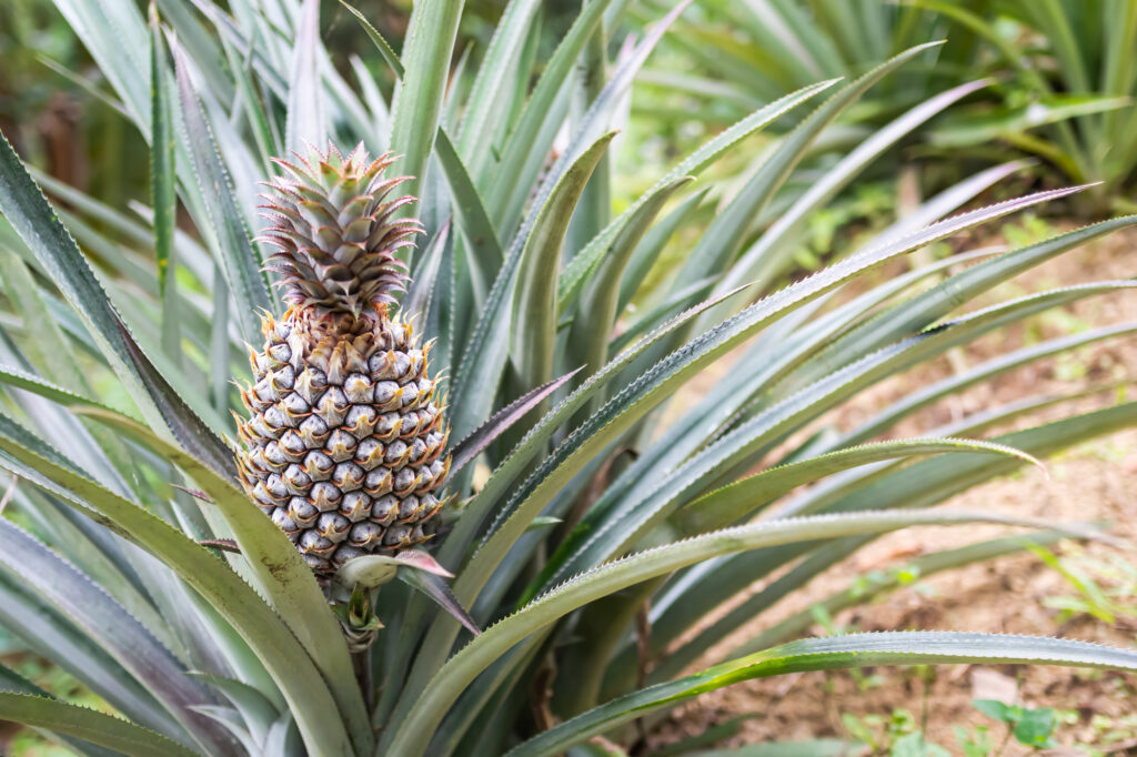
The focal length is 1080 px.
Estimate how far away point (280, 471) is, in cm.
69.3
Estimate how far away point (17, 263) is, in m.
0.83
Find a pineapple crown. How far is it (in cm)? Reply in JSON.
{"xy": [336, 231], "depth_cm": 66.7}
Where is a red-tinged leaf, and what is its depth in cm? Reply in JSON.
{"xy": [440, 596], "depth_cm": 65.9}
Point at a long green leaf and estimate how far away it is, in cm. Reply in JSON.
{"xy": [622, 579], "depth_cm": 61.3}
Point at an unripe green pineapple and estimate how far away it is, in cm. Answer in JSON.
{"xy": [342, 370], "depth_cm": 67.9}
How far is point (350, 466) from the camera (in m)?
0.68
